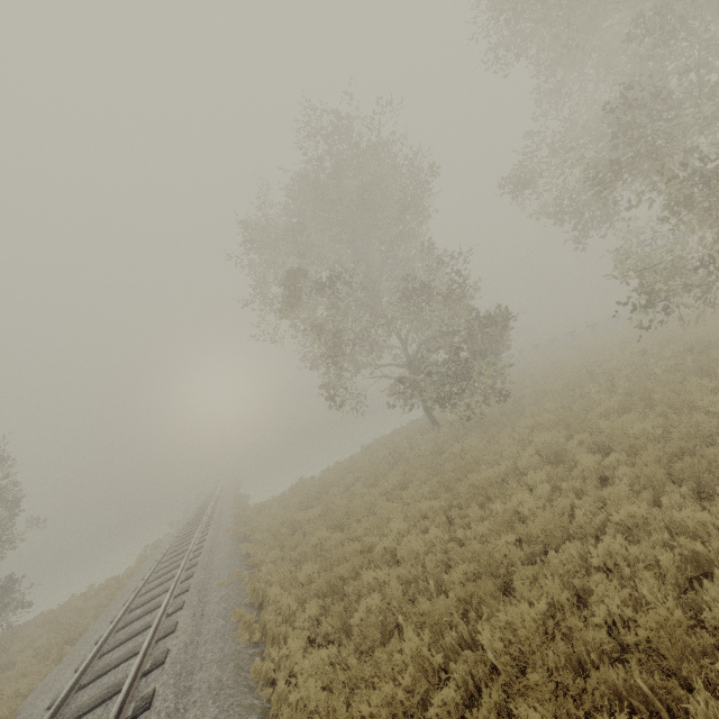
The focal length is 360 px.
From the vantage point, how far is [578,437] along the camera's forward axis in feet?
32.2

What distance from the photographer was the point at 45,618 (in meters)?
17.5

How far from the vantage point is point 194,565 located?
44.1 feet

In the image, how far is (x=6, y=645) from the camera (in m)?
15.7

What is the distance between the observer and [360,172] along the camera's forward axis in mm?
18141

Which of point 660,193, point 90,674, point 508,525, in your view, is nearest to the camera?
point 508,525

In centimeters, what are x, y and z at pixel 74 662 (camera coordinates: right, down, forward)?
(-778, 827, 982)

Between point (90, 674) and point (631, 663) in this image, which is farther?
point (90, 674)

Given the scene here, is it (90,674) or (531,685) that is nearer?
(531,685)

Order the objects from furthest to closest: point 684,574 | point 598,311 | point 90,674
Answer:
point 598,311 > point 90,674 > point 684,574

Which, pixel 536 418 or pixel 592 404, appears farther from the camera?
pixel 536 418

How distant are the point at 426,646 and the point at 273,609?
4.54 m

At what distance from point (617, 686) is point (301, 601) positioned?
598 cm

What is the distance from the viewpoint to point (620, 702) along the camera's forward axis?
3.51m

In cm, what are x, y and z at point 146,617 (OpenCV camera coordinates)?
(-610, 739, 1030)

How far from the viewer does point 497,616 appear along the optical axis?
5.03 meters

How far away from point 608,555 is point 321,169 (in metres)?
18.0

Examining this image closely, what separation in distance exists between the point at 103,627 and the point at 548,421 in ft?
51.8

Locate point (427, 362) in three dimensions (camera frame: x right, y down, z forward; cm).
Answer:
(286, 12, 1513)

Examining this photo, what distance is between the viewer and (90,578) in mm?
30219
